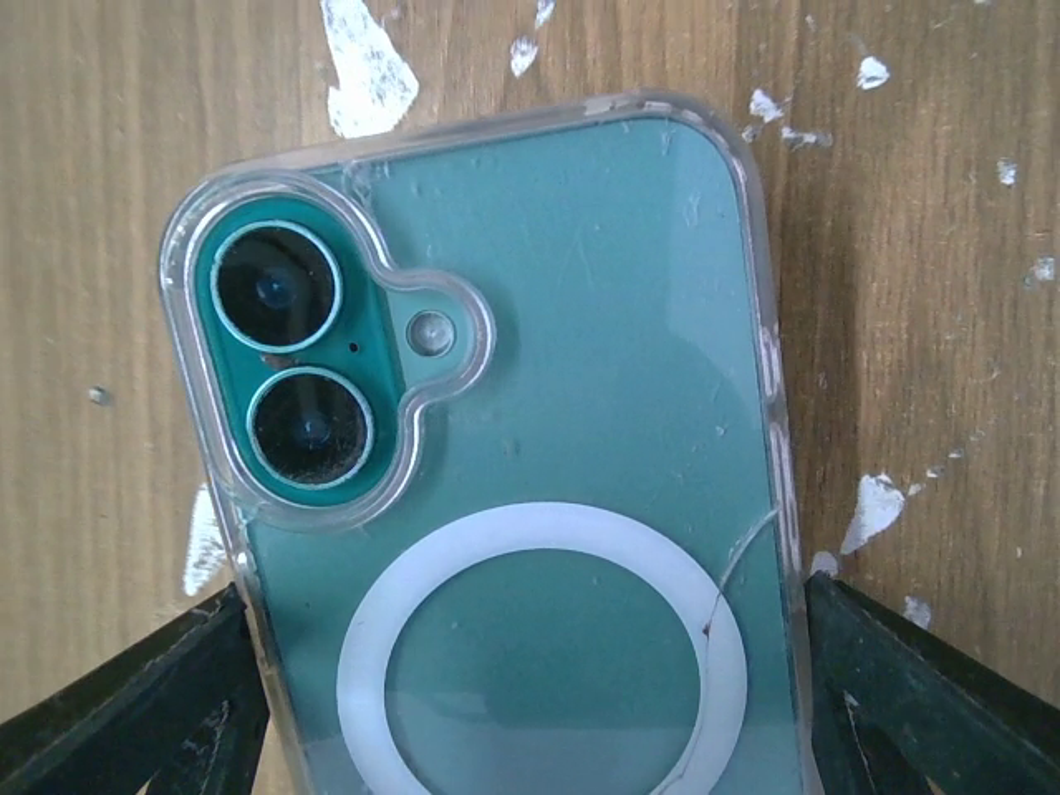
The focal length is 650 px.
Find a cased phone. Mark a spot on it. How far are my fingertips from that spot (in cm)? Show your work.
Where the fingertips would meet: at (535, 622), depth ~ 9.6 cm
Cased phone: at (481, 351), depth ~ 7.7 cm
Ahead = object depth - fingertip depth = 7.7 - 9.6 = -1.9 cm
Right of the fingertips ~ -0.7 cm
Down from the fingertips ~ -3.9 cm
Distance = sqrt(ahead**2 + right**2 + down**2) = sqrt((-1.9)**2 + (-0.7)**2 + (-3.9)**2) = 4.4 cm
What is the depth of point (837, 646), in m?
0.09
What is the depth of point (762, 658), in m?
0.09
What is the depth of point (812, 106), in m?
0.10
